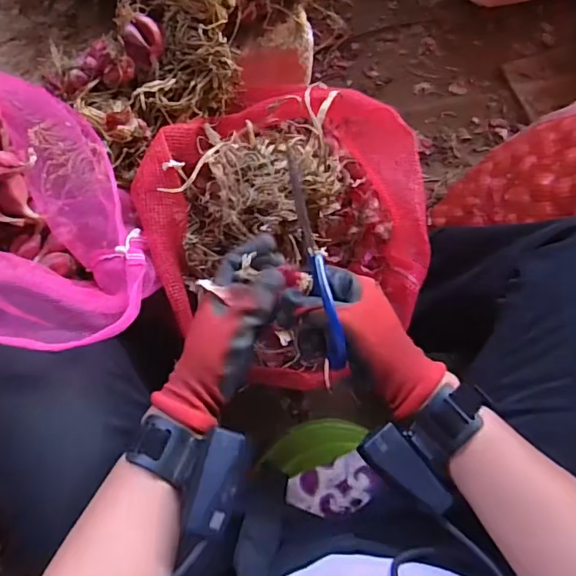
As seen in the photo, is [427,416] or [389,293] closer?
[427,416]

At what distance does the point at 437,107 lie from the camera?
102.0 centimetres

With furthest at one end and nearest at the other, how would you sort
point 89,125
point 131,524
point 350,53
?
point 350,53
point 89,125
point 131,524

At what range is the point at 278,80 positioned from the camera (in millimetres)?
677

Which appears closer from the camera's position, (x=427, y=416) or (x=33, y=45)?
(x=427, y=416)

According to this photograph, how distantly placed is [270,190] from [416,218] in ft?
0.513

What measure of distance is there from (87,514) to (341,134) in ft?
1.559

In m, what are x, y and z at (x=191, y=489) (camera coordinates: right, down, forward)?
(-0.074, 0.143, 0.392)

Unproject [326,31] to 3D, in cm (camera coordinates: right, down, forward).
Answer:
(8.6, -58.3, 102.4)

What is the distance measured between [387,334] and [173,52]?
404 mm

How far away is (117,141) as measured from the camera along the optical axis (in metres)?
0.530

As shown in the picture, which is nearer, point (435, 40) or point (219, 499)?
point (219, 499)

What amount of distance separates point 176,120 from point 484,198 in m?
0.506

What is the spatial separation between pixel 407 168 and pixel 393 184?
0.029 m

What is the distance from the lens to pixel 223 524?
38.8 centimetres

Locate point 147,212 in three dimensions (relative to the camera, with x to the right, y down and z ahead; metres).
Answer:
(-0.151, -0.084, 0.505)

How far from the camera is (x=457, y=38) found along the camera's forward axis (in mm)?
1054

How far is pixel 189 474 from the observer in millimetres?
397

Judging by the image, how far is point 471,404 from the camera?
40.5 cm

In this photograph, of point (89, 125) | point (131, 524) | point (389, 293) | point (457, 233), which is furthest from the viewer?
point (457, 233)

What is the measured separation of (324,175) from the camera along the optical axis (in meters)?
0.509

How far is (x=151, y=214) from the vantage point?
504 mm

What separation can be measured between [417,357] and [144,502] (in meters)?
0.238
